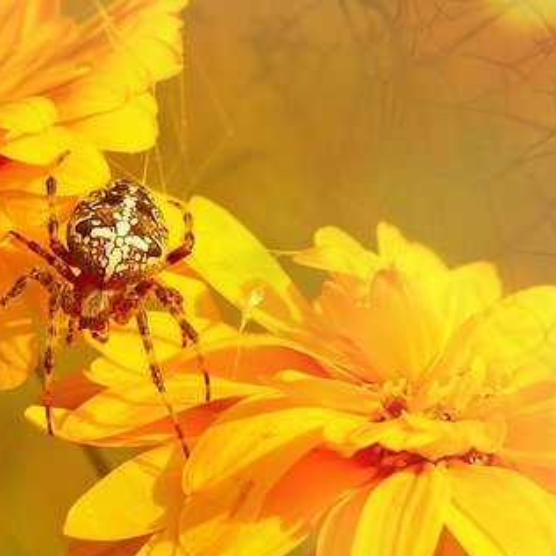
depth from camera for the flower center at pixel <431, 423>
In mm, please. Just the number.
190
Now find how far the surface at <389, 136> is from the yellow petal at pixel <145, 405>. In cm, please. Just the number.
3.9
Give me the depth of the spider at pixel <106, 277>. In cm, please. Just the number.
20.1
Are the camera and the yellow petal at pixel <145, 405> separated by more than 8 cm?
yes
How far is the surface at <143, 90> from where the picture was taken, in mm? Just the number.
213
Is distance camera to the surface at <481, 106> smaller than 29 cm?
yes
